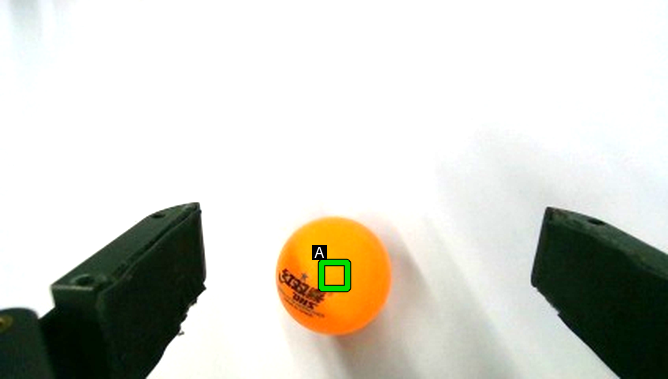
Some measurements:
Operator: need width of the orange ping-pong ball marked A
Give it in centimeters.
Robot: 3.8 centimeters
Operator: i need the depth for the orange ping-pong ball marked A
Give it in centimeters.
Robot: 10.5 centimeters
